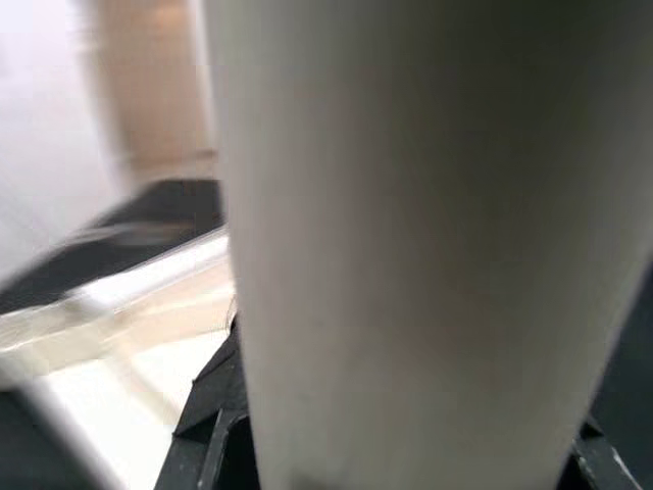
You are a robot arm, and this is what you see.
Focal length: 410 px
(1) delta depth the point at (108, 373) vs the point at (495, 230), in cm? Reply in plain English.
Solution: The point at (108, 373) sits 24.1 centimeters further back.
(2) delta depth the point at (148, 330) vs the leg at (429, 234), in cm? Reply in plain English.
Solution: The point at (148, 330) sits 26.6 centimeters further back.
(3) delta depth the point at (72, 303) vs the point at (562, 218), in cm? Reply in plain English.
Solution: The point at (72, 303) sits 29.1 centimeters further back.
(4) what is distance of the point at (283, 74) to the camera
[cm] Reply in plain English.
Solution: 4.0 centimeters from the camera.
